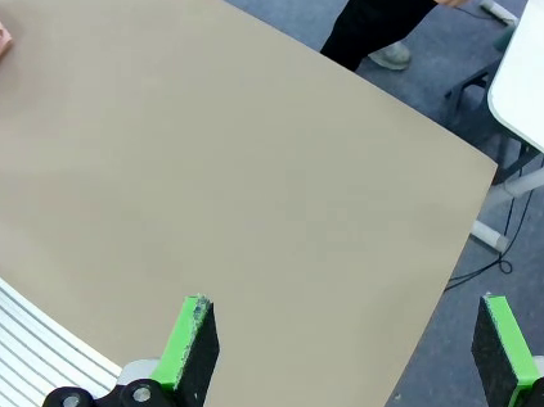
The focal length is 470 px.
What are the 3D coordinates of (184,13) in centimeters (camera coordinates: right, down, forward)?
(-16.0, -33.2, 76.6)

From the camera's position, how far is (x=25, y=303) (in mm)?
799

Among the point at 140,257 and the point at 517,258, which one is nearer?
the point at 140,257

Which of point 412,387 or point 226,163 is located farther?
point 412,387

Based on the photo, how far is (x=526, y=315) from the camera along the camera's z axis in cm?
157.3

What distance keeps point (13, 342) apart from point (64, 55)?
0.542 metres

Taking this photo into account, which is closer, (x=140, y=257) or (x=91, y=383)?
(x=140, y=257)

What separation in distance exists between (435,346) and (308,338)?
1.067m

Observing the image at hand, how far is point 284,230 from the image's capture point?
2.319 feet

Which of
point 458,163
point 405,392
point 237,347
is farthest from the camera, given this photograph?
point 405,392

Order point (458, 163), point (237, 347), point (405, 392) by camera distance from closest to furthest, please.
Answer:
point (237, 347), point (458, 163), point (405, 392)

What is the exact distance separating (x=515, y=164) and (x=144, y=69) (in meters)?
1.340

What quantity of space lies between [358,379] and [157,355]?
12.02 inches

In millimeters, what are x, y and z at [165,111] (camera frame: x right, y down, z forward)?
(-174, -147, 730)

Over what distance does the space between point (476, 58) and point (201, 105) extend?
60.14 inches

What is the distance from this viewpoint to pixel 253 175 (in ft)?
2.359

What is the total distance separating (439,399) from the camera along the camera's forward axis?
1.514 metres

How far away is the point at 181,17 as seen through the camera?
0.763 m

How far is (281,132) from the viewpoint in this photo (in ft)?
2.410

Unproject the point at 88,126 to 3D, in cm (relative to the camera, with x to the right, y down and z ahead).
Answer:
(-30.4, -12.3, 71.8)

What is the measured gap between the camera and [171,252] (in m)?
0.691

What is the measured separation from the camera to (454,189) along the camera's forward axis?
0.736 metres

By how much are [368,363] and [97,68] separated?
0.654 metres
